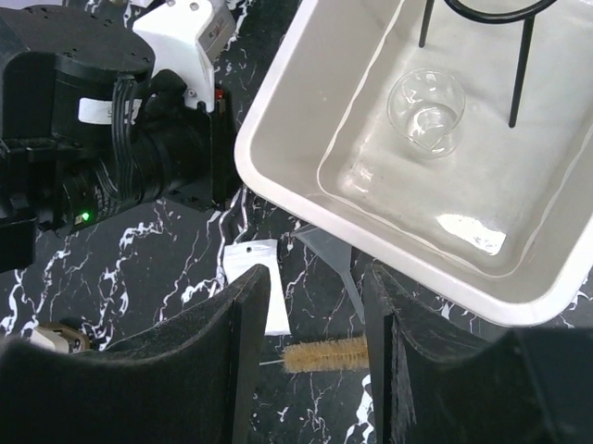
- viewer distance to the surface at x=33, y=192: 8.7 in
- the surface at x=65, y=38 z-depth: 7.5 in
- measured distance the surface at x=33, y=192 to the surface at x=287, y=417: 11.6 in
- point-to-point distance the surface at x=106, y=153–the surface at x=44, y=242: 15.0 in
